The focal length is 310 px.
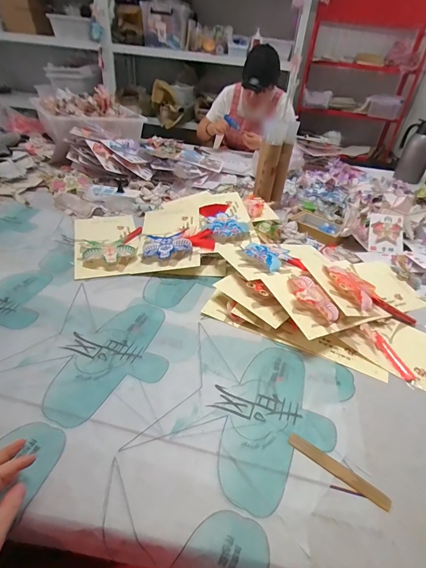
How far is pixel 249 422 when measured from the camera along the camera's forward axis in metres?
0.486

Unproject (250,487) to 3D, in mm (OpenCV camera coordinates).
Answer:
(50, 271, 409)

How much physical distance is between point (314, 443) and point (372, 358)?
23.7cm

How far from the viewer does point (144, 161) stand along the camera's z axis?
1.231 m

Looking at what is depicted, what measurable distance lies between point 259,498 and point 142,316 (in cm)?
39.4

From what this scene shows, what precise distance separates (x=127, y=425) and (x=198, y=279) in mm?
402

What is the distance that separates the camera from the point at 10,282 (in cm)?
72.5

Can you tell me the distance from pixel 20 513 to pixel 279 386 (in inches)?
15.75

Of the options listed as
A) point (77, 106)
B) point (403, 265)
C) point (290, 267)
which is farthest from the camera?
point (77, 106)

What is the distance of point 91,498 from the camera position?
1.270 feet

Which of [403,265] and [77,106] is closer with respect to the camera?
[403,265]

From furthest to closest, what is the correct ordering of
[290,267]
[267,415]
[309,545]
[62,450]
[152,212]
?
[152,212], [290,267], [267,415], [62,450], [309,545]

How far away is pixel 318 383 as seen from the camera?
556 mm

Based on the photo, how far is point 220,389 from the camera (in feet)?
1.731

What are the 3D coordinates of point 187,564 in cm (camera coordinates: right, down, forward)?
(-3.0, 32.6, 35.7)

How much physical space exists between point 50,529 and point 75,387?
0.627 ft

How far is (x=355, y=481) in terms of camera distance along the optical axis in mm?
423

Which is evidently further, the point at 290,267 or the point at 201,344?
the point at 290,267

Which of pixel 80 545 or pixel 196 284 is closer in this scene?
pixel 80 545

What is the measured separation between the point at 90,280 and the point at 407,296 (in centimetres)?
78.7

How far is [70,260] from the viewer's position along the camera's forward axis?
79.6 cm

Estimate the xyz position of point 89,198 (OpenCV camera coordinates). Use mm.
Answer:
(-443, -307, 1127)

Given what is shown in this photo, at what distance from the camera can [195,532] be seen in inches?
14.49
